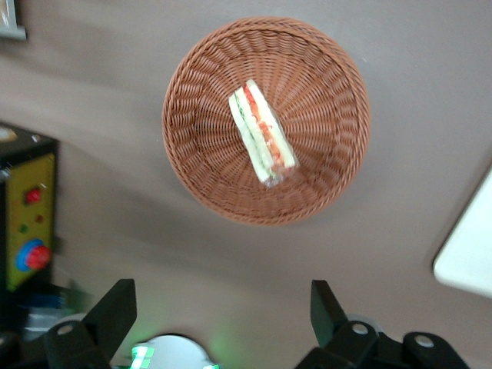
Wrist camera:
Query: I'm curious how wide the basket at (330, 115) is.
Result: roughly 28.9 centimeters
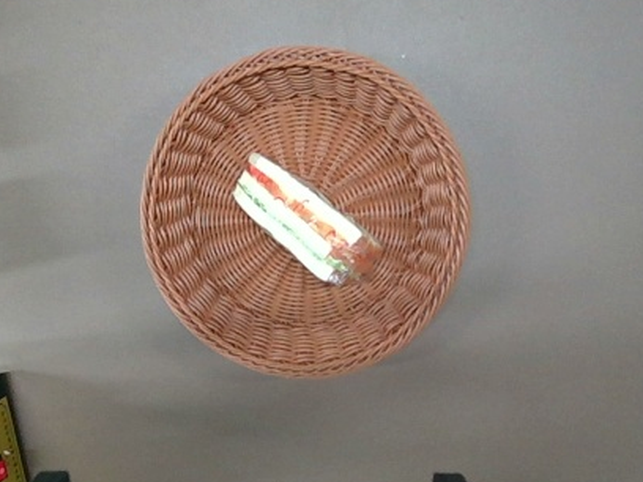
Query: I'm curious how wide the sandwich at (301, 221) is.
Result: roughly 5.2 centimeters
